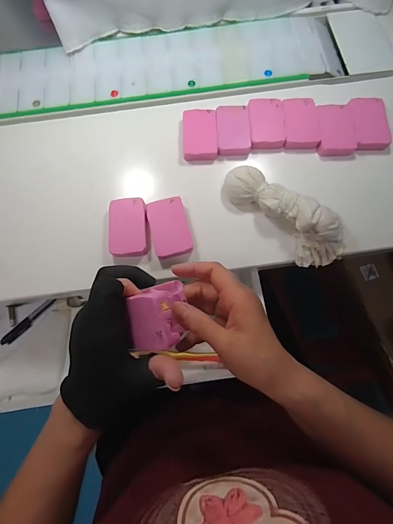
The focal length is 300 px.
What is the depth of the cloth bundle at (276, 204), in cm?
35.5
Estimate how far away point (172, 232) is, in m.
0.357
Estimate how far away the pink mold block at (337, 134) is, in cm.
40.3
